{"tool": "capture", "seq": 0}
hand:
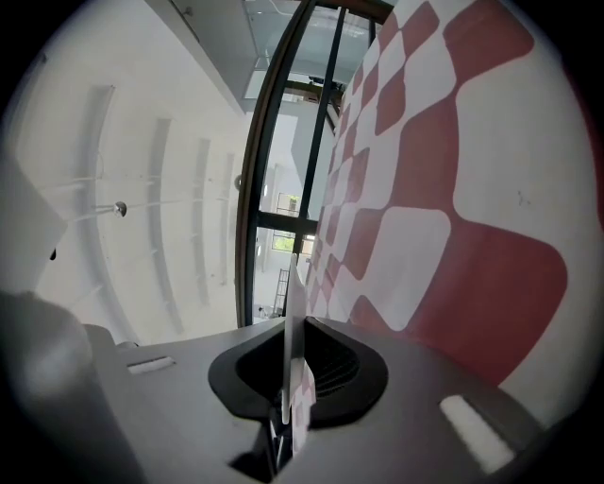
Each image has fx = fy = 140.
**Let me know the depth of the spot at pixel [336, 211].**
27.7 cm

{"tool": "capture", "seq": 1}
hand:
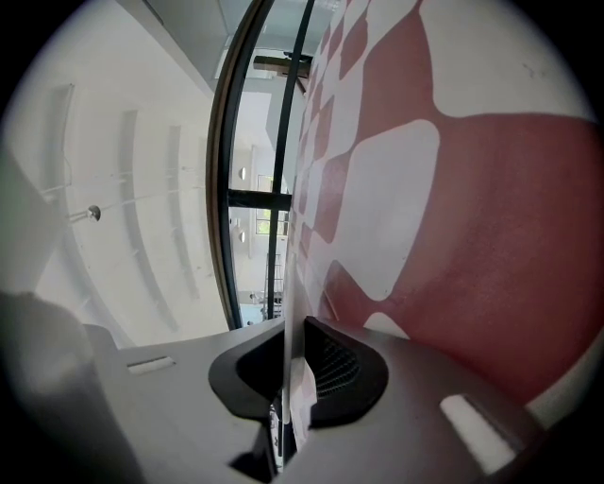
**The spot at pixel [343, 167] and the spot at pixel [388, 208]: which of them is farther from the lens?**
the spot at pixel [343, 167]

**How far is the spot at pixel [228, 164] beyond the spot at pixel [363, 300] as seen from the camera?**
31.0 cm

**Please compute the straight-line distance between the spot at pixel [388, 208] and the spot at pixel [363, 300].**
5.4 cm

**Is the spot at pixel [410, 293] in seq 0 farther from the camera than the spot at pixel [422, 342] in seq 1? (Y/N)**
Y

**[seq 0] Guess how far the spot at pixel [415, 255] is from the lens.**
8.4 cm

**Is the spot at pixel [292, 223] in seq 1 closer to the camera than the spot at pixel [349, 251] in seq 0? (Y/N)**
N

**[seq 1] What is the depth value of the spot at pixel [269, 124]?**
142.8 cm

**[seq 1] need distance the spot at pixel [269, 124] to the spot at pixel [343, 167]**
199.3 cm

